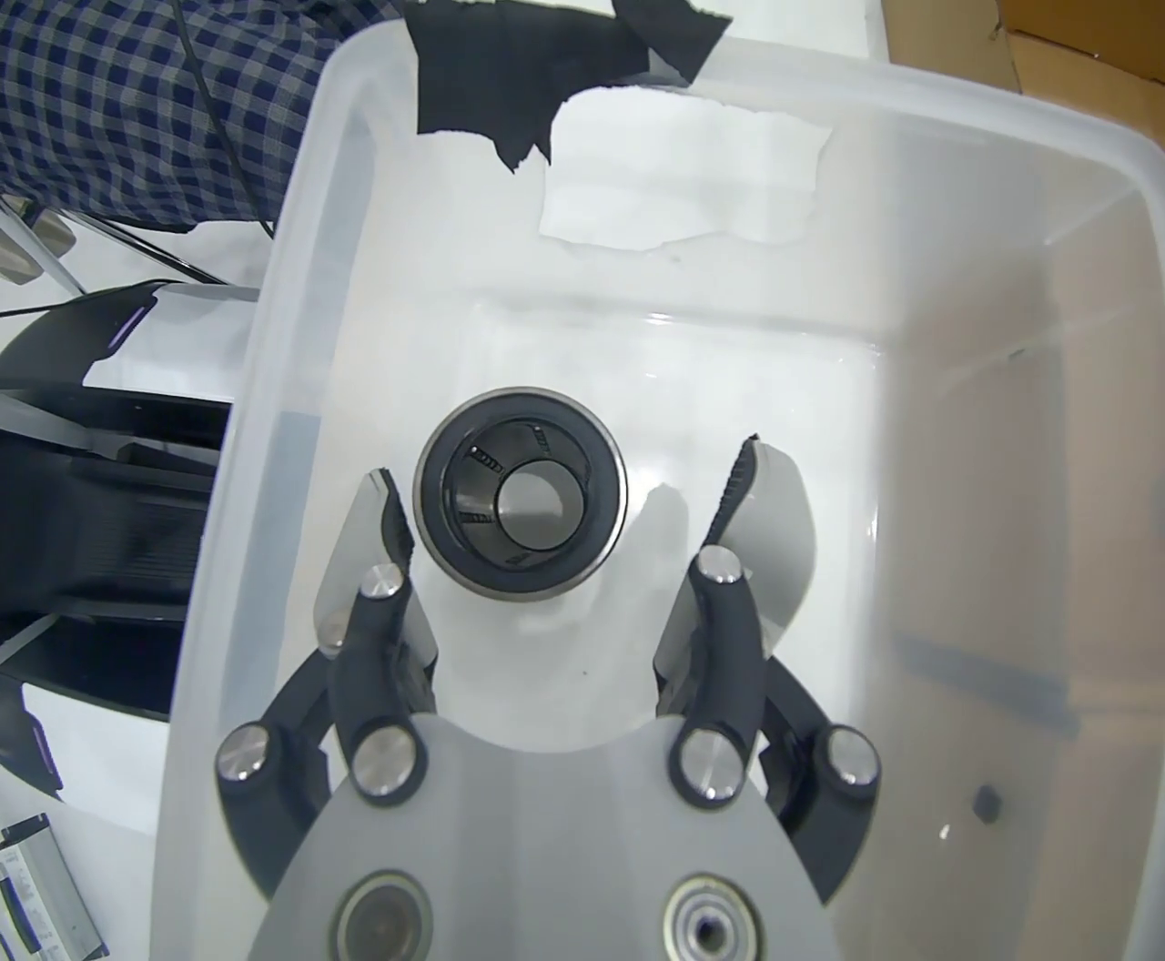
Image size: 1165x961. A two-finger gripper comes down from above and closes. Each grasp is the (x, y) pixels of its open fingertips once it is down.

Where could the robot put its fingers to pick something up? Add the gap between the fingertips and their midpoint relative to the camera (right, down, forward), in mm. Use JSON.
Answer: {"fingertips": [[476, 611], [581, 387]], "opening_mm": 75, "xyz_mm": [-11, 9, 133]}

